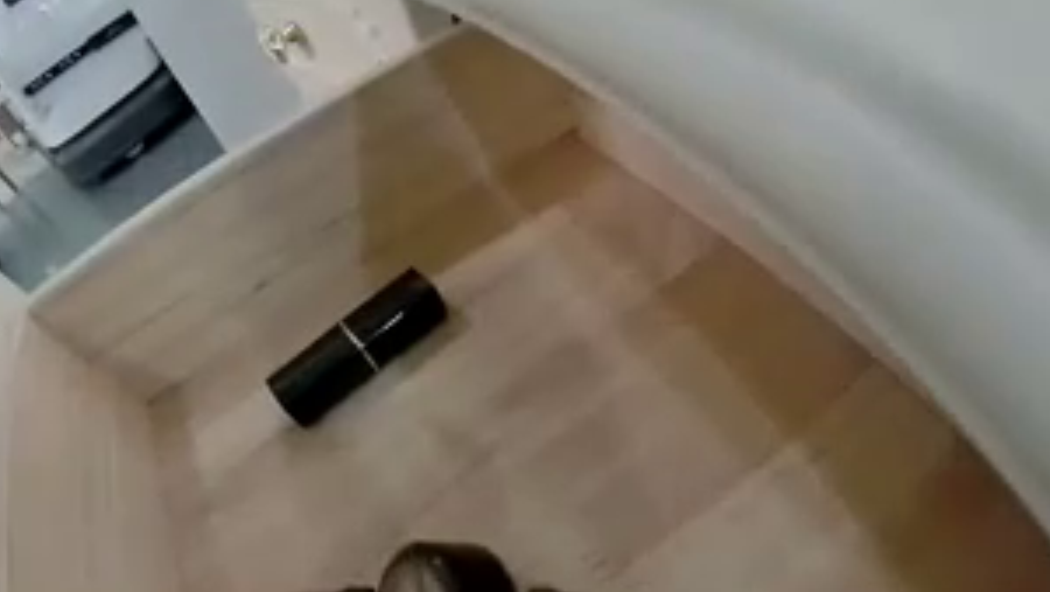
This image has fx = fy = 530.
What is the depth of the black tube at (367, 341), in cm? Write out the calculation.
Actual size: about 7.6 cm
Edge pixels: (280, 409), (435, 289)
Size in the image = sqrt((435 - 280)^2 + (409 - 289)^2) = 196 px
Distance = focal length * actual size / size in the image = 530 * 7.6 / 196 = 20.6 cm
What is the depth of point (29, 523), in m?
0.135
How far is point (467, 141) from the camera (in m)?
0.226
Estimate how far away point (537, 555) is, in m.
0.157
